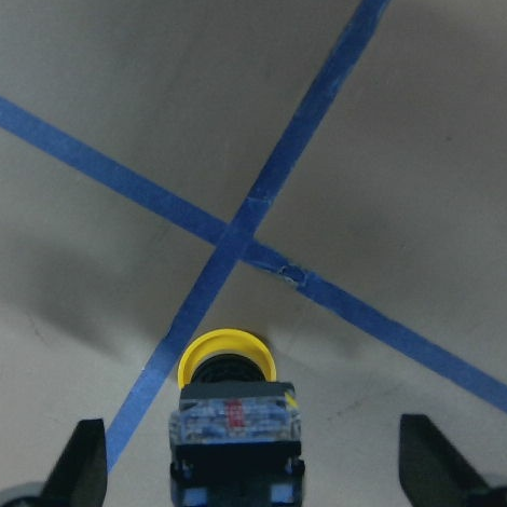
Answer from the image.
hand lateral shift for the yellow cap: 9 millimeters to the left.
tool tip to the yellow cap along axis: 39 millimeters.
